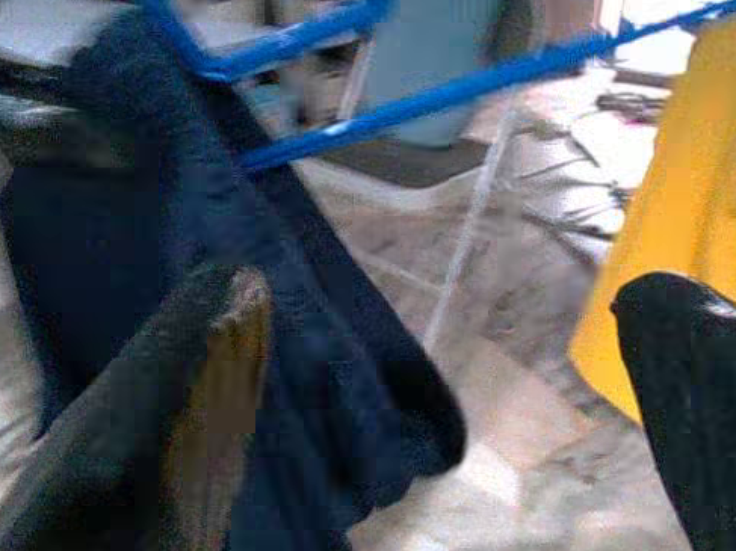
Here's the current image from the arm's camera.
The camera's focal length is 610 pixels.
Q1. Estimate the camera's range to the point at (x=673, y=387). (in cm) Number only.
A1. 7.9

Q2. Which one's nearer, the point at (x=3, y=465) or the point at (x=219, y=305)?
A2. point at (x=219, y=305)

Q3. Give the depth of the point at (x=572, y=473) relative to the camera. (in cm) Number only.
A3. 103.1

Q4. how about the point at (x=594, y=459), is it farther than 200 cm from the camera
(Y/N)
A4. N

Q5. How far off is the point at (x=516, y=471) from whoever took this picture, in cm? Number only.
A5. 103.9

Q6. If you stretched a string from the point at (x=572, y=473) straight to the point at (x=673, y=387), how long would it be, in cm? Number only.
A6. 105.3

